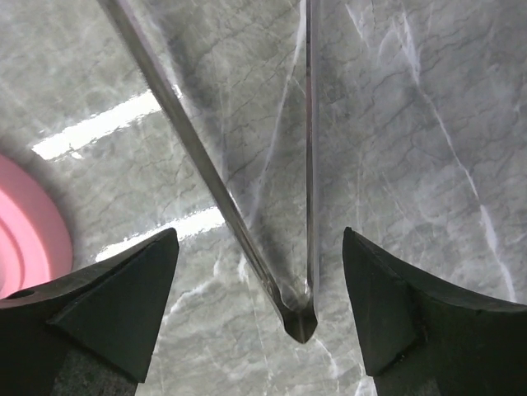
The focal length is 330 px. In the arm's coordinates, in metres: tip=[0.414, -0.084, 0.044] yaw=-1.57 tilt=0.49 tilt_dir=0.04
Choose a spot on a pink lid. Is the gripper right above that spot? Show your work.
Pink lid: pixel (35, 242)
Going straight down, the gripper lands at: (261, 207)
Gap right in the image ≈ -0.116 m
Gap up in the image ≈ -0.011 m
Image right, in the arm's axes = (cos(yaw), sin(yaw)) = (cos(-1.57), sin(-1.57)) = (0.001, -1.000)
Image up, in the arm's axes = (-sin(yaw), cos(yaw)) = (1.000, 0.001)
Move = gap right * image right + gap up * image up = -0.116 * (0.001, -1.000) + (-0.011) * (1.000, 0.001) = (-0.011, 0.116) m
New position = tip + move = (0.414, -0.084) + (-0.011, 0.116) = (0.403, 0.032) m
Distance to move = sqrt((-0.011)^2 + 0.116^2) = 0.117 m
Lined up (within 0.02 m)? 0.117 >= 0.02, so no
